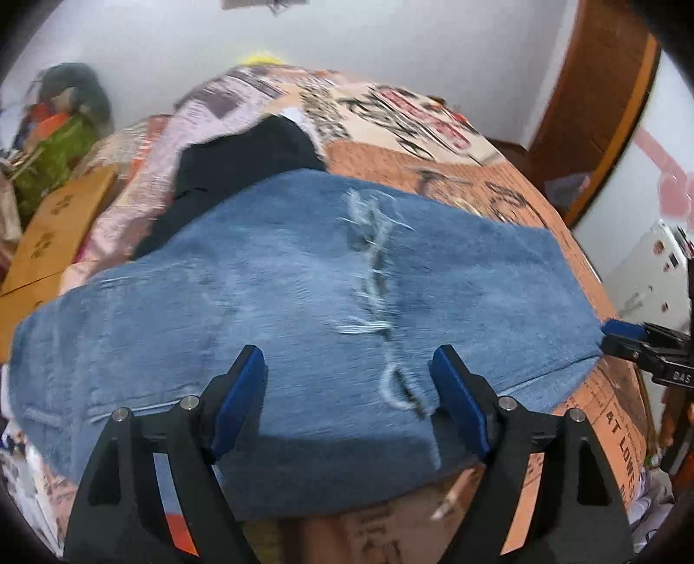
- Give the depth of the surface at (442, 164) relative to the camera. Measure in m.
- 0.379 metres from the camera.
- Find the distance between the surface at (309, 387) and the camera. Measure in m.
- That's 0.119 metres.
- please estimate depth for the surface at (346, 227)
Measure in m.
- The surface at (346, 227) sits about 0.200 metres away.
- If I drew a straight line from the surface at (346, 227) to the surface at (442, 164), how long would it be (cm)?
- I'd say 27.6 centimetres.
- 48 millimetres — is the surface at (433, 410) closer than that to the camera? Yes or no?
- no
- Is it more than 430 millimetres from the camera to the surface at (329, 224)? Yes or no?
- no
